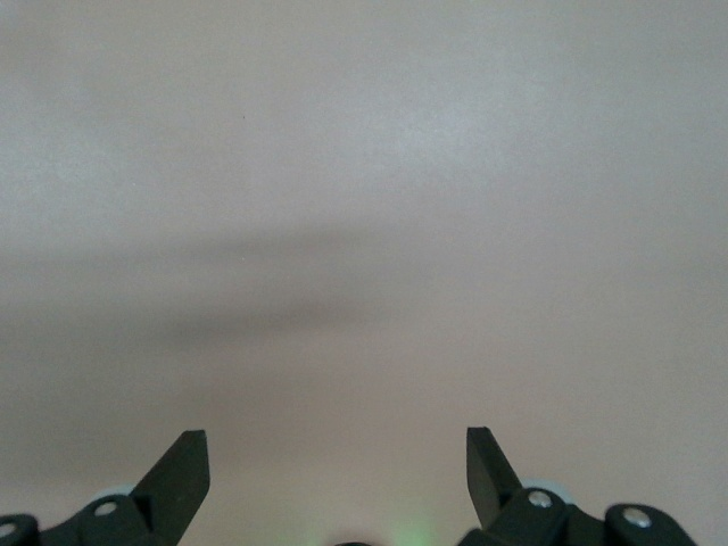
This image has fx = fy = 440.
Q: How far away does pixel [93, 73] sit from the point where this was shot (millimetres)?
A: around 550 millimetres
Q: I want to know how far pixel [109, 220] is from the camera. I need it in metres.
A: around 0.593 metres
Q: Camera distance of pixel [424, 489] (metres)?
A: around 0.690 metres
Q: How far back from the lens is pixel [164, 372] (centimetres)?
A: around 64.2 centimetres
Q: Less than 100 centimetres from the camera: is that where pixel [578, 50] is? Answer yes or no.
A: yes
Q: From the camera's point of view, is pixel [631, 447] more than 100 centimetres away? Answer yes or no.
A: no
